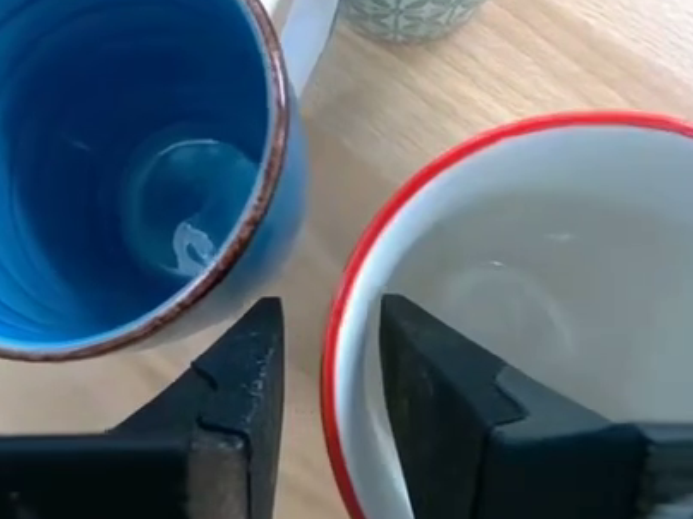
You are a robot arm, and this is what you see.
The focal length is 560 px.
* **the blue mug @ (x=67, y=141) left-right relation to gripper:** Left.
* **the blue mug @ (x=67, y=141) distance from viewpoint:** 15.9 cm.
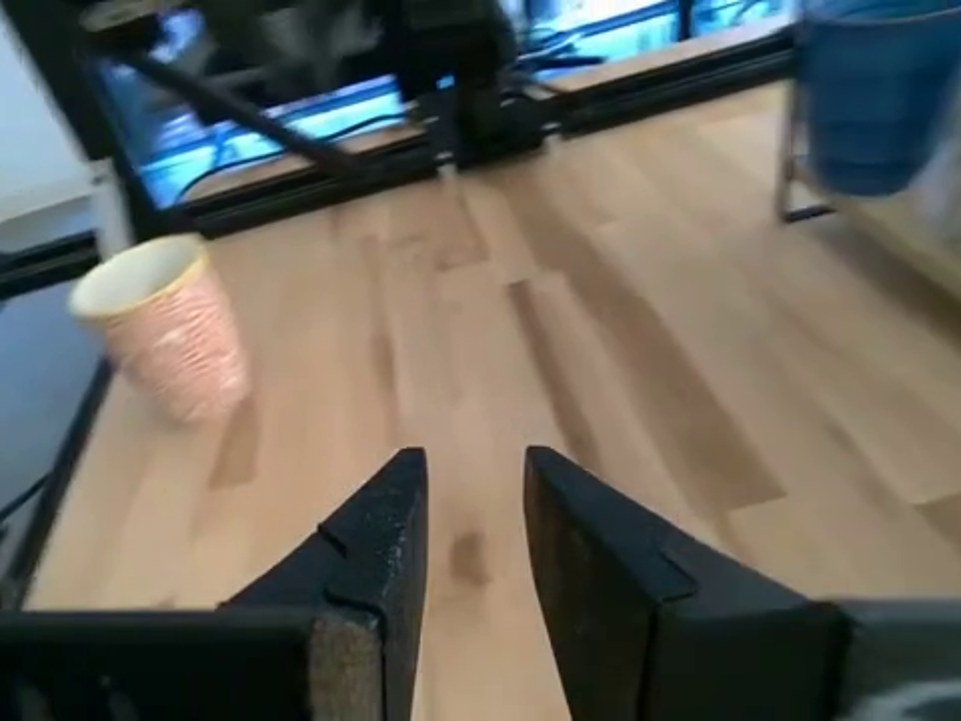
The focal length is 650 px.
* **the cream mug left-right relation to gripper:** Left.
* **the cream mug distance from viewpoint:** 38.7 cm.
